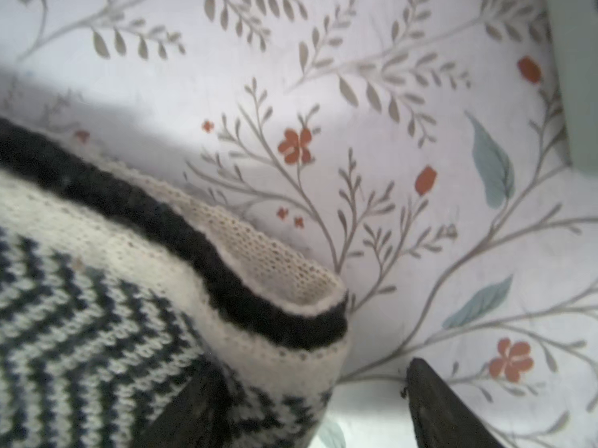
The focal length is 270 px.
the surface at (434, 281) camera distance: 9.5 cm
the basket located at (586, 90) camera distance: 7.5 cm
the knit located at (40, 298) camera distance: 10.1 cm
the surface at (436, 137) camera distance: 9.3 cm
the surface at (259, 114) camera distance: 9.9 cm
